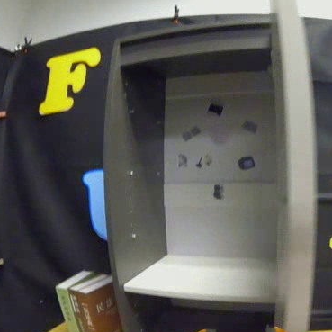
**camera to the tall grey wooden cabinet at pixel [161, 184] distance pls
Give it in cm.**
It's about 83.7 cm away.

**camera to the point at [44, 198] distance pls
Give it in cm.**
It's about 111.1 cm away.

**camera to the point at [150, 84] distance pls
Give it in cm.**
It's about 79.0 cm away.

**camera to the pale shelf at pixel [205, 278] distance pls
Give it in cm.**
It's about 61.4 cm away.

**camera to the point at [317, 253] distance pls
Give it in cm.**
It's about 86.3 cm away.

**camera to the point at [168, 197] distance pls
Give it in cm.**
It's about 86.0 cm away.

